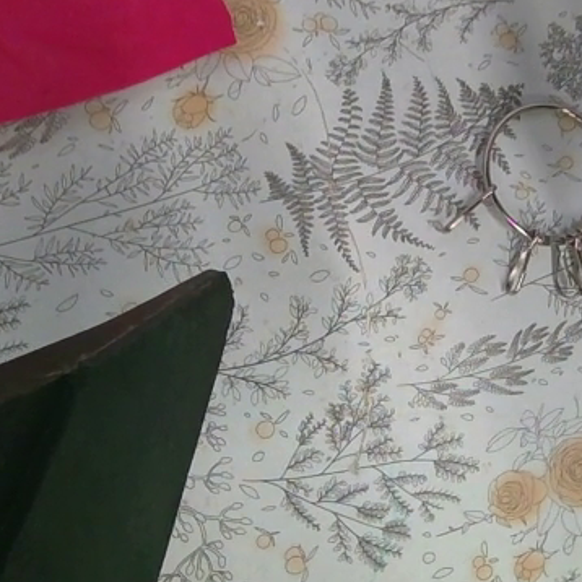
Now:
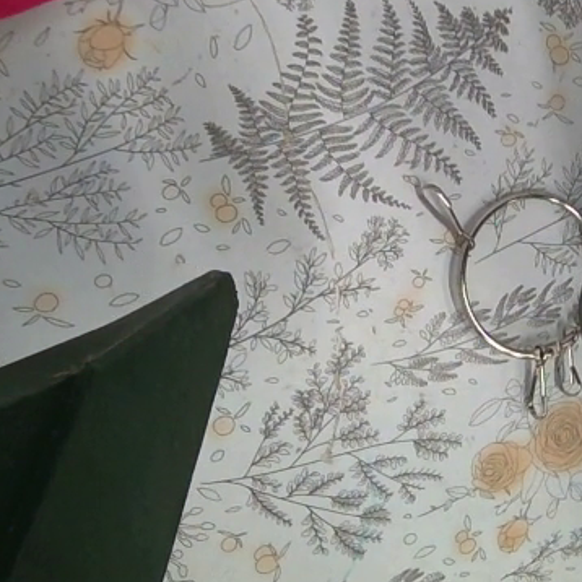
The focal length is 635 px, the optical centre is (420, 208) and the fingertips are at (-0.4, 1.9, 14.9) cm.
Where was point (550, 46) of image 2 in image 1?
[558, 115]
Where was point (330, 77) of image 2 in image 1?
[368, 137]
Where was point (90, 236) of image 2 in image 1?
[169, 258]
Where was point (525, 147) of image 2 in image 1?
[537, 200]
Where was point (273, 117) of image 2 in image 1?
[320, 169]
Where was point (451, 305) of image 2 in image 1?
[470, 336]
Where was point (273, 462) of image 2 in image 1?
[306, 468]
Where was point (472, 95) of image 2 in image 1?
[489, 154]
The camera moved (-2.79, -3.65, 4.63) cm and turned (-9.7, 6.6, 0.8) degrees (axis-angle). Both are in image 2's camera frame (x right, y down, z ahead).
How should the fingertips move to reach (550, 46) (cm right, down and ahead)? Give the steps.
In image 1: (558, 115)
Lens distortion: small
Without the rotation = (558, 115) rotated by (9.7, -6.6, -0.8) degrees = (485, 3)
Disparity in x = 485 − 550 = -65 px
Pixels from centre = 485 − 420 = 65 px
Depth = (focal length × move right − pixels from centre × move ahead) ÷ disparity = (635 × (-2.79) − 65 × 4.63) ÷ (-65) = (-1771.65 − 300.95) ÷ (-65) = -2072.6 ÷ (-65) = 31.9 cm
Right of the camera = (x − centre x) × depth ÷ focal length = (550 − 420) × 31.9 ÷ 635 = 6.5 cm
Down from the camera = (y − centre y) × depth ÷ focal length = (46 − 208) × 31.9 ÷ 635 = -8.1 cm
From the fingertips = (right, down, depth) − fingertips = (6.5, -8.1, 31.9) − (-0.4, 1.9, 14.9) = (6.9, -10.0, 17.0) cm
Between the fingers? no
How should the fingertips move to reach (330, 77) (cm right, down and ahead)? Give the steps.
In image 1: (368, 137)
Lens distortion: small
Without the rotation = (368, 137) rotated by (9.7, -6.6, -0.8) degrees = (288, 24)
Disparity in y = 24 − 77 = -53 px
Pixels from centre = 24 − 208 = -184 px
Depth = (focal length × move down − pixels from centre × move ahead) ÷ disparity = (635 × (-3.65) − (-184) × 4.63) ÷ (-53) = (-2317.75 − (-851.92)) ÷ (-53) = -1465.83 ÷ (-53) = 27.7 cm
Right of the camera = (x − centre x) × depth ÷ focal length = (330 − 420) × 27.7 ÷ 635 = -3.9 cm
Down from the camera = (y − centre y) × depth ÷ focal length = (77 − 208) × 27.7 ÷ 635 = -5.7 cm
From the fingertips = (right, down, depth) − fingertips = (-3.9, -5.7, 27.7) − (-0.4, 1.9, 14.9) = (-3.5, -7.6, 12.8) cm
Between the fingers? no
